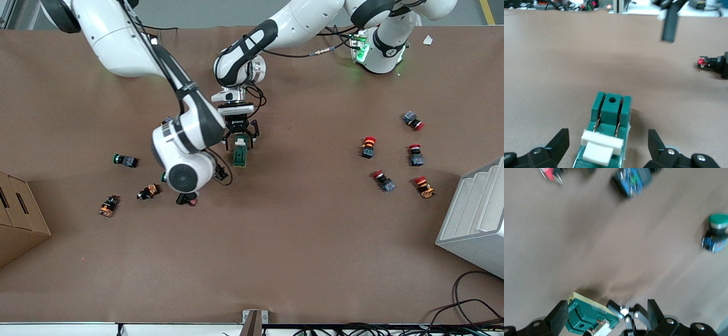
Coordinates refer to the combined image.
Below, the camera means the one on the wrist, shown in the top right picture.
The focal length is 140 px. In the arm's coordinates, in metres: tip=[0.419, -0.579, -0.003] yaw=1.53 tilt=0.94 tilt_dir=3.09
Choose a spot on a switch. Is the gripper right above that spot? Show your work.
Switch: pixel (608, 122)
Where the gripper would land: (608, 136)
Error right in the image ~ 0.001 m
Error up in the image ~ 0.001 m
Image right, in the arm's axes = (cos(yaw), sin(yaw)) = (cos(1.53), sin(1.53)) = (0.041, 0.999)
Image up, in the arm's axes = (-sin(yaw), cos(yaw)) = (-0.999, 0.041)
Move = error right * image right + error up * image up = 0.001 * (0.041, 0.999) + 0.001 * (-0.999, 0.041) = (-0.001, 0.001) m
Target = tip + move = (0.419, -0.579) + (-0.001, 0.001) = (0.418, -0.578) m
Distance to move = sqrt((-0.001)**2 + 0.001**2) = 0.001 m
Lined up (within 0.02 m)? 0.001 < 0.02, so yes
